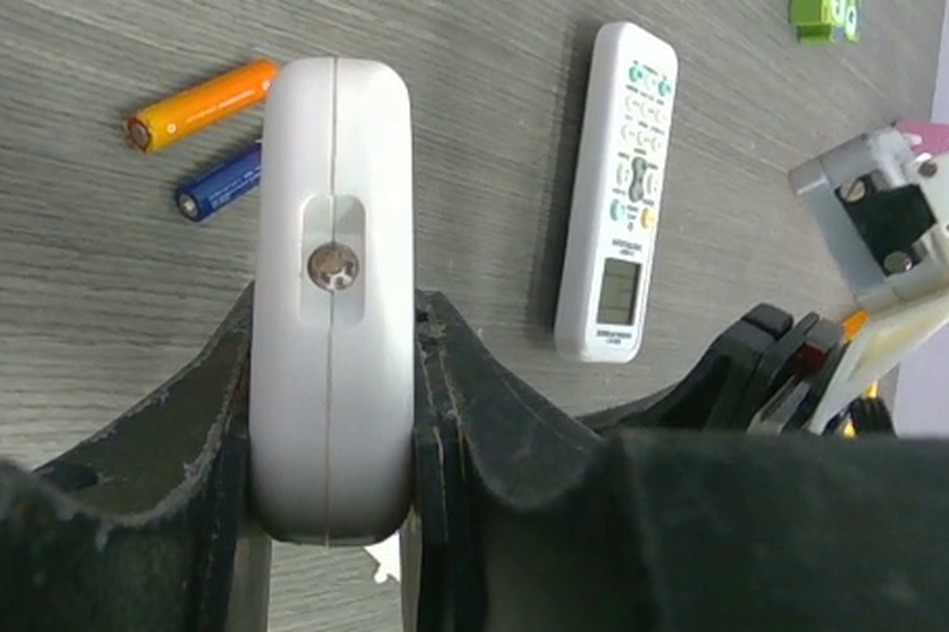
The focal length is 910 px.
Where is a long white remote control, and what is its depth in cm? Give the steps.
Location: (617, 193)
Opposite edges: (594, 361), (640, 28)
Span in pixels = √((640 − 594)² + (361 − 28)²) = 336 px
Real span ≈ 13.0 cm
Distance from the camera = focal length × real span / span in pixels = 910 × 13.0 / 336 = 35.2 cm
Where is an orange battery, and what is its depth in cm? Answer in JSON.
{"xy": [222, 97], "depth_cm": 22.6}
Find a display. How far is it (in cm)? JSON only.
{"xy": [617, 302], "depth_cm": 35.5}
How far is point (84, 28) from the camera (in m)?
0.208
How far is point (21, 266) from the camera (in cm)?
20.1
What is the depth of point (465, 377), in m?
0.102
